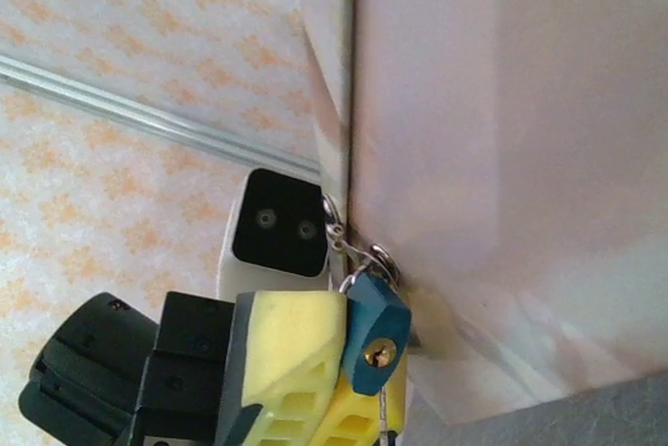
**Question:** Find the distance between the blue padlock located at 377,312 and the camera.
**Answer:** 0.119 meters

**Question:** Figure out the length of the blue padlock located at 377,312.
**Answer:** 0.030 meters

